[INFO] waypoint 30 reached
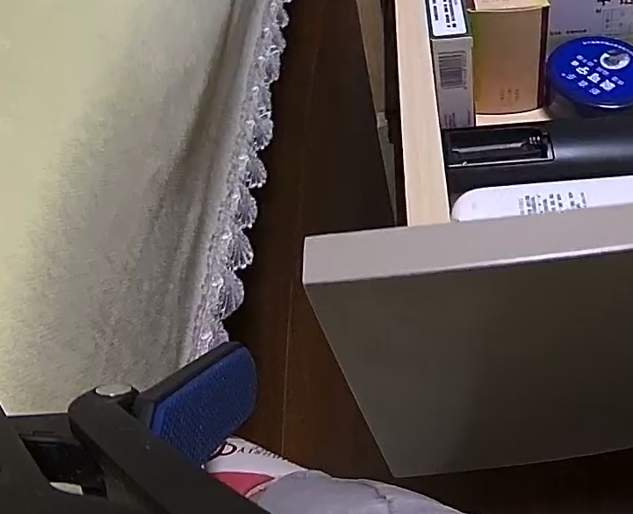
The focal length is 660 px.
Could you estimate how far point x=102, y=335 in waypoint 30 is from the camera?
Approximately 32.6 cm.

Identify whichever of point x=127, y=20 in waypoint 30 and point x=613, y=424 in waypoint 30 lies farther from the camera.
Looks like point x=127, y=20 in waypoint 30.

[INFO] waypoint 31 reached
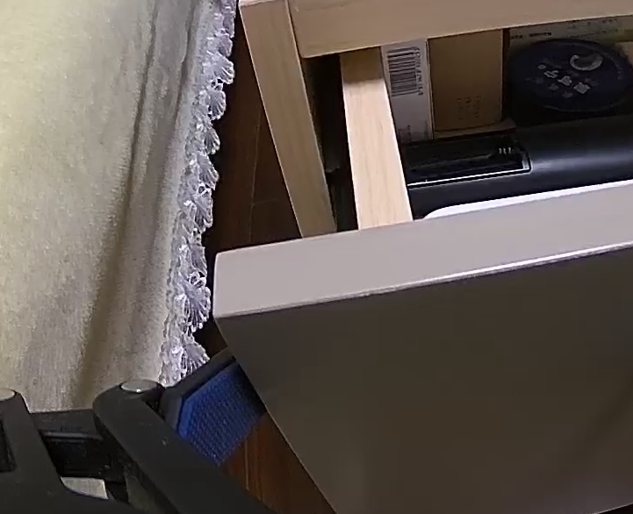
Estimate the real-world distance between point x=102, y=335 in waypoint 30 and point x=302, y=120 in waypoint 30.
Approximately 65.0 cm.

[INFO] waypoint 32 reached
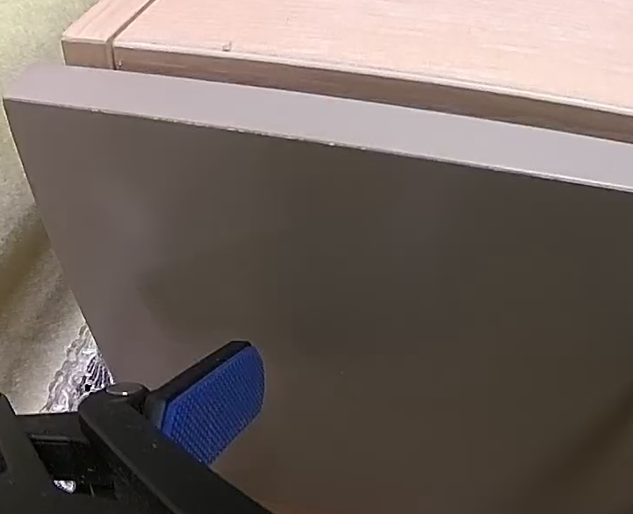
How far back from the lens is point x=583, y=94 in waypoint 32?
Point x=583, y=94 in waypoint 32 sits about 13.2 cm away.

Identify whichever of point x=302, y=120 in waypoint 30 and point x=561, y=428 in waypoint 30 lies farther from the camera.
Point x=302, y=120 in waypoint 30 is more distant.

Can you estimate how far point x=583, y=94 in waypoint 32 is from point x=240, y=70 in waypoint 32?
Just about 7.7 cm.

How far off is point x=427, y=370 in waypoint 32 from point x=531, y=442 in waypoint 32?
That's roughly 3.7 cm.

